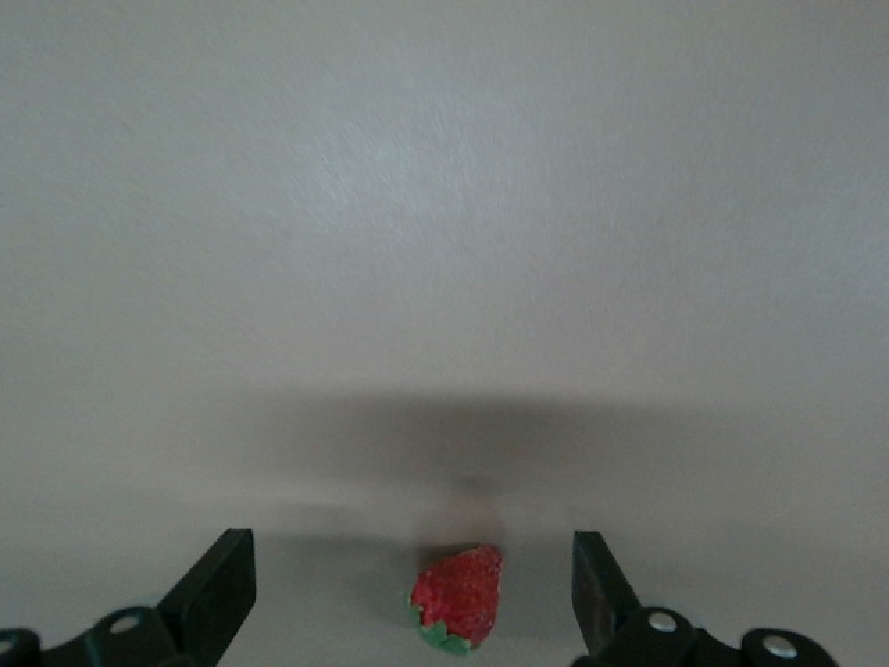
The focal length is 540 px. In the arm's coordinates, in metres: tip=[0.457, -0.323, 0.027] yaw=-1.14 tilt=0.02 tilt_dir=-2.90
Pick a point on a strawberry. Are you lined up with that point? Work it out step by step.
Strawberry: pixel (459, 596)
Spot straight below the gripper: (420, 501)
Offset right in the picture ≈ 0.014 m
Offset up in the picture ≈ -0.021 m
Picture right, in the arm's axes = (cos(yaw), sin(yaw)) = (cos(-1.14), sin(-1.14)) = (0.418, -0.909)
Picture up, in the arm's axes = (-sin(yaw), cos(yaw)) = (0.909, 0.418)
Move = offset right * picture right + offset up * picture up = 0.014 * (0.418, -0.909) + (-0.021) * (0.909, 0.418) = (-0.013, -0.022) m
Target = tip + move = (0.457, -0.323) + (-0.013, -0.022) = (0.444, -0.345) m
Distance to move = sqrt((-0.013)^2 + (-0.022)^2) = 0.026 m
Lined up (within 0.02 m)? 0.026 >= 0.02, so no
